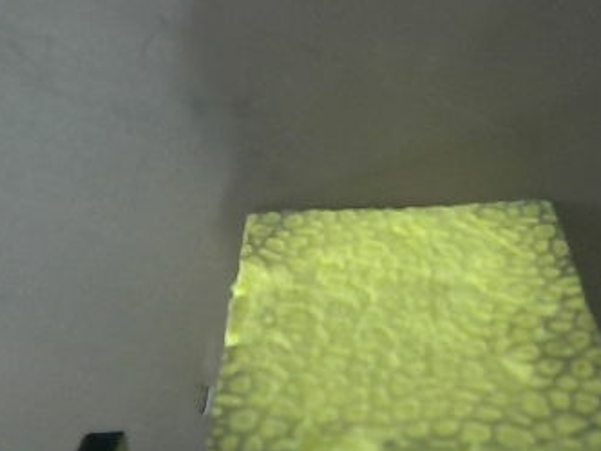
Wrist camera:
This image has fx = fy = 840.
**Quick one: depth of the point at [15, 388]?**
I'd say 201 millimetres.

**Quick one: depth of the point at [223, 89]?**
I'd say 154 millimetres.

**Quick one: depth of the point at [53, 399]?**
I'd say 203 millimetres.

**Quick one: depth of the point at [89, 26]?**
I'd say 149 millimetres.

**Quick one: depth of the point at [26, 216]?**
I'd say 173 millimetres.

